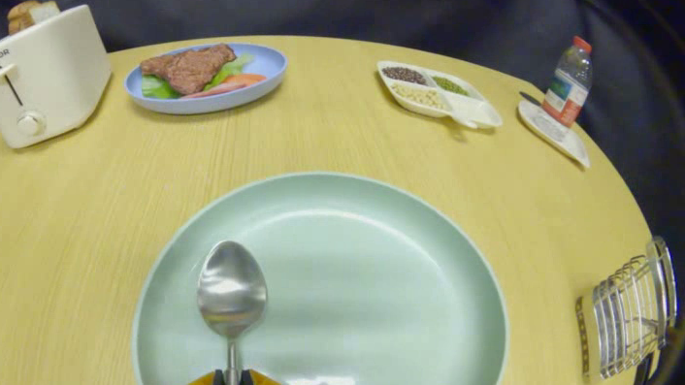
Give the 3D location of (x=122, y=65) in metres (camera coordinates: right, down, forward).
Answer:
(-0.358, -0.290, 0.418)

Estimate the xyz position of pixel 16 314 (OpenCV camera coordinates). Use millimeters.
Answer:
(-205, 84, 102)

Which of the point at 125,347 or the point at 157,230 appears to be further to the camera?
the point at 157,230

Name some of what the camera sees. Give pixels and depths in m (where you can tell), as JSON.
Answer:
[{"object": "wire cutlery holder", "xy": [627, 316]}, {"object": "pale green plate", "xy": [389, 312], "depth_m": 0.172}, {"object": "white toaster", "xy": [38, 75], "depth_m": 0.173}, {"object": "steel spoon", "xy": [231, 291], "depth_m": 0.144}, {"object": "white divided dish", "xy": [438, 91], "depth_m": 0.403}, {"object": "small bottle", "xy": [568, 82]}]

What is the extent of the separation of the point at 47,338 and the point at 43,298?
35 mm

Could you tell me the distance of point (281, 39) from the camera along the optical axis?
552 mm

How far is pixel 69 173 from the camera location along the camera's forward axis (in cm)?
21.1

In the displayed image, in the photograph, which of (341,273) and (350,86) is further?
(350,86)

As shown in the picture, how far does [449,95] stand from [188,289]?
408 mm

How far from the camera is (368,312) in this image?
0.555ft

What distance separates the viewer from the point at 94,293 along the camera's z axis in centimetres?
13.6

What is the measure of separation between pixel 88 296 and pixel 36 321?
0.152 ft

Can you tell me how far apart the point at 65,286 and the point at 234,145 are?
19.7 cm

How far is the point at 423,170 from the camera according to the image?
0.29 m

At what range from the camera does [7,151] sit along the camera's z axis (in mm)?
220

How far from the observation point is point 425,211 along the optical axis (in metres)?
0.21

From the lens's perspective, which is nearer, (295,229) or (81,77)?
(295,229)

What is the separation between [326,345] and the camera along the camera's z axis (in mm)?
149
